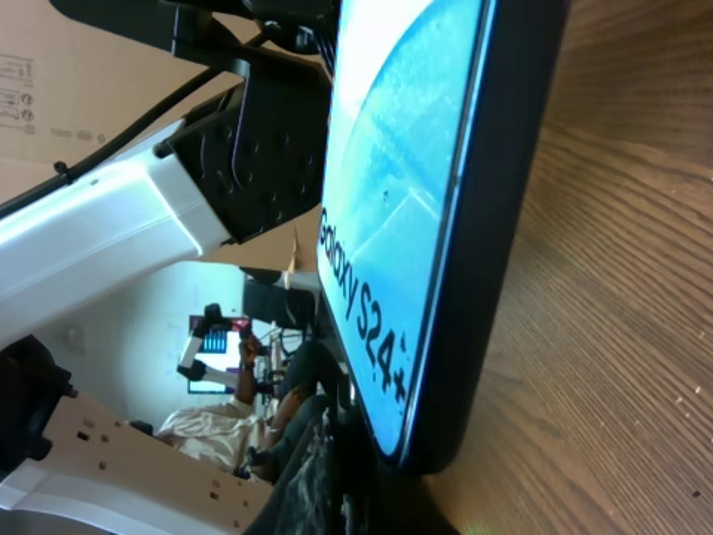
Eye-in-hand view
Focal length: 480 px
Query: I need the actual distance from the surface at (37, 89) to the surface at (682, 406), not the on-screen one.
(A) 3905mm (B) 841mm (C) 1812mm
Result: B
Query: Which has more distance from the camera: the surface at (493, 462) or the surface at (37, 89)?
(A) the surface at (37, 89) (B) the surface at (493, 462)
Result: A
Query: camera to the surface at (70, 305) distance pls
(A) 550mm (B) 120mm (C) 257mm
Result: C
Query: Tell me which of the surface at (525, 348) and the surface at (30, 54) sits nearer to the lens.
(A) the surface at (30, 54) (B) the surface at (525, 348)
Result: B
